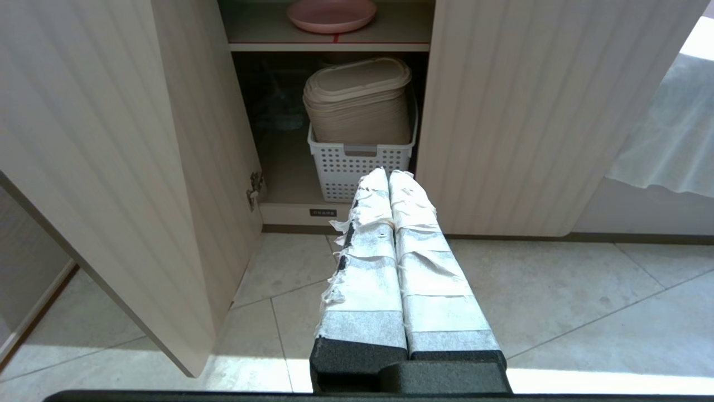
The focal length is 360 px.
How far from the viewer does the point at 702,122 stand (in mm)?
674

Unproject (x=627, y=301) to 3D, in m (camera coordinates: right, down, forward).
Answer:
(0.623, 0.215, 0.825)

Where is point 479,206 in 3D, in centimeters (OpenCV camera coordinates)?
(28.9, -0.3, 85.3)

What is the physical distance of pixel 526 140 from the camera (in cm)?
71.9

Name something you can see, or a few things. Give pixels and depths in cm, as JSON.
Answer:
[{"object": "white perforated basket", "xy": [359, 161], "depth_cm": 86.9}, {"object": "pink dish", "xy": [332, 15], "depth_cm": 81.0}]

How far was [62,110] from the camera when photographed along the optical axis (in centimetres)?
35.1

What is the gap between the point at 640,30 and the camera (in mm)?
560

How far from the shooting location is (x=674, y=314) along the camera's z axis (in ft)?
2.623

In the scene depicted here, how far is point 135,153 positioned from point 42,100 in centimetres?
13.4

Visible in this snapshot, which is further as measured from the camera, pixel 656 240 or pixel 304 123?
pixel 304 123

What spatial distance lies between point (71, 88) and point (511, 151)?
71.4 centimetres

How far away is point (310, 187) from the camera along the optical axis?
1008 millimetres

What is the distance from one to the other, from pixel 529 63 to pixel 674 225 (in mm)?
633

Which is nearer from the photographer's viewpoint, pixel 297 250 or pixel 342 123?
pixel 342 123

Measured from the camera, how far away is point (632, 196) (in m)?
0.821

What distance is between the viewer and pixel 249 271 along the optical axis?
0.913m

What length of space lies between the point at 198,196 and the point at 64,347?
0.503 meters
